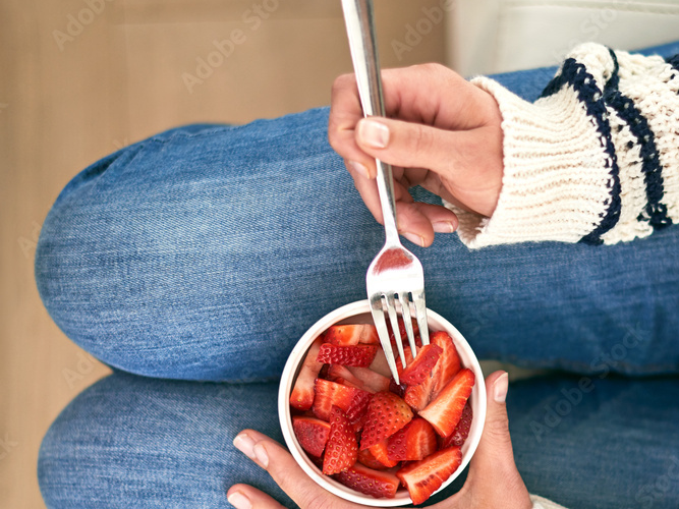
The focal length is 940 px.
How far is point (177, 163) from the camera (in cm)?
50.9
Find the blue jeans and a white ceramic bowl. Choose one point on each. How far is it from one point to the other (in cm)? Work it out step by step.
Blue jeans: at (304, 251), depth: about 49.3 cm
White ceramic bowl: at (365, 315), depth: about 46.0 cm
Difference in the image plane: about 4.9 cm
Depth difference = 49.3 - 46.0 = 3.3 cm
Distance = sqrt(difference in the image plane^2 + depth difference^2) = sqrt(4.9^2 + 3.3^2) = 5.9 cm
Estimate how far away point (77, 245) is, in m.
0.50
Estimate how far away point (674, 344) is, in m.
0.55
